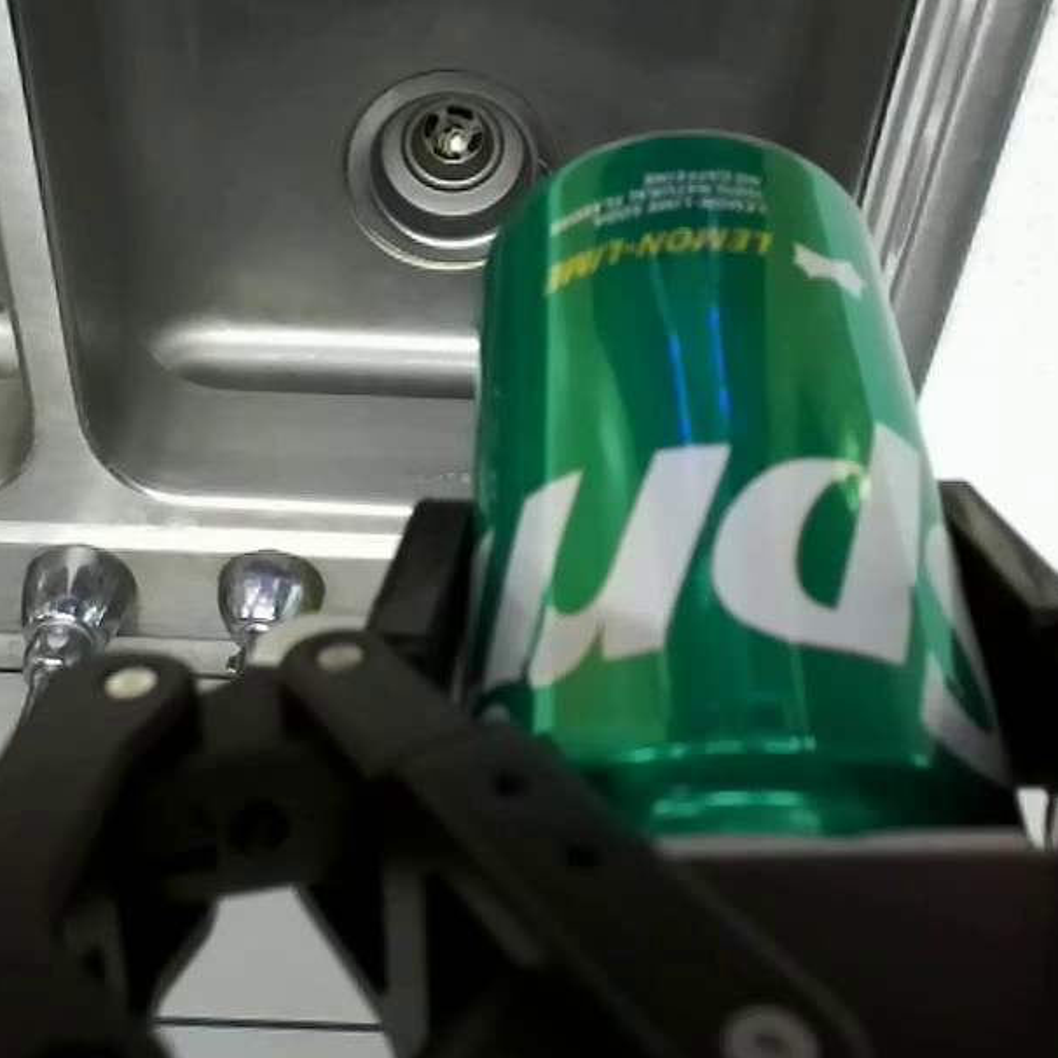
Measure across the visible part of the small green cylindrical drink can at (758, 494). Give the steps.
Actual size ≈ 5.2 cm
Endpoints: (476, 560), (923, 456)
Size in the image = sqrt((923 - 476)^2 + (560 - 456)^2) = 459 px
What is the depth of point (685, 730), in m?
0.119
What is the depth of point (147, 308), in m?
0.701
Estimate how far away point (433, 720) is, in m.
0.108
